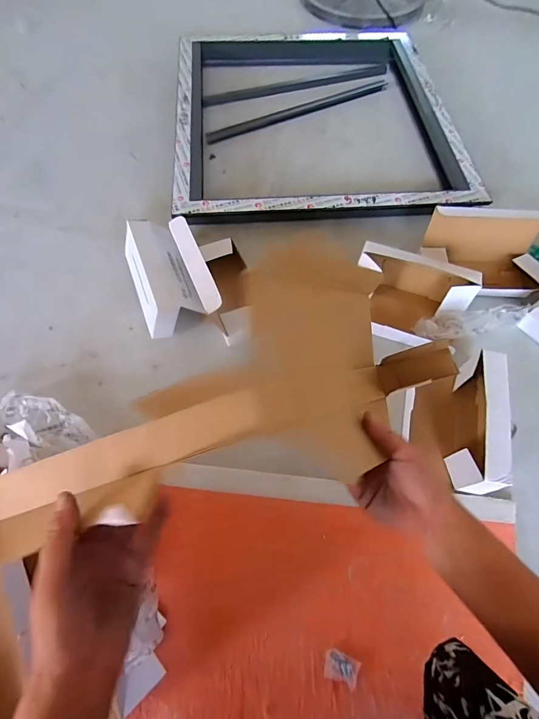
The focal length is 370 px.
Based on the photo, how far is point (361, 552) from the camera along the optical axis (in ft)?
1.779

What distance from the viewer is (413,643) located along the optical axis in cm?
49.3

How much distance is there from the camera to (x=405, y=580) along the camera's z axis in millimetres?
521

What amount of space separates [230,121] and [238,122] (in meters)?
0.021

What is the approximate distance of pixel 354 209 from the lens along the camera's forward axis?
827 millimetres

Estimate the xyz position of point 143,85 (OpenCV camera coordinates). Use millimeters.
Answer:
(-349, -759, 1025)

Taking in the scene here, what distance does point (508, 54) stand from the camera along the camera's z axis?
1.220 m

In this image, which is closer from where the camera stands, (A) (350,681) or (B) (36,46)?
(A) (350,681)

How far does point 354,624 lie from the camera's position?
1.669 feet

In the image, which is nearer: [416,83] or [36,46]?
[416,83]

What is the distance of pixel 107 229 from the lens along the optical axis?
0.827 metres

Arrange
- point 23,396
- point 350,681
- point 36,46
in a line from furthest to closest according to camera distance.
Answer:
1. point 36,46
2. point 23,396
3. point 350,681

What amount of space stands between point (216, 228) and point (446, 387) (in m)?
0.590

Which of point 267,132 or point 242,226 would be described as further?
point 267,132

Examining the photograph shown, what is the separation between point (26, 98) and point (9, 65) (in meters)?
0.189

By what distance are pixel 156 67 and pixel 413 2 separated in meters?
0.925

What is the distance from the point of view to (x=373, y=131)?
1.021 m

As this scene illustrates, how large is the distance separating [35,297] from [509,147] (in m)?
1.351

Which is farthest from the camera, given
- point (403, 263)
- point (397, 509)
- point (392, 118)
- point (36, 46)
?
point (36, 46)

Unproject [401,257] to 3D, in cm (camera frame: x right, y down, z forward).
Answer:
(25.6, -19.7, 71.7)

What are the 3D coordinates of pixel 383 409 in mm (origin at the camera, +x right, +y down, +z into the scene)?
(132, 58, 427)

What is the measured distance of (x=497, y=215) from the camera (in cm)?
71.5

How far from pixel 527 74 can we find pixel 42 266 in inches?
60.11
